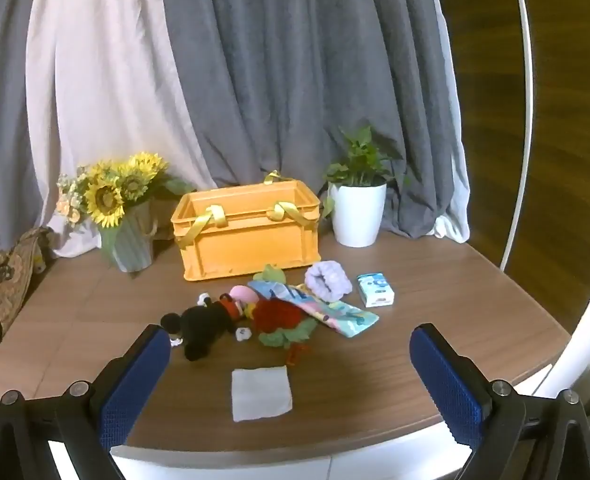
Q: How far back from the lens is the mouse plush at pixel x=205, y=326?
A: 41.0 centimeters
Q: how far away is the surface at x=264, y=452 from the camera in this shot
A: 26.6 centimeters
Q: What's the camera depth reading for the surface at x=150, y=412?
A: 29.8 centimeters
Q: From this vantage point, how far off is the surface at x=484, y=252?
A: 60.1 centimeters
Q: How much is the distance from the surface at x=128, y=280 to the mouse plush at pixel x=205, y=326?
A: 30.1 centimeters
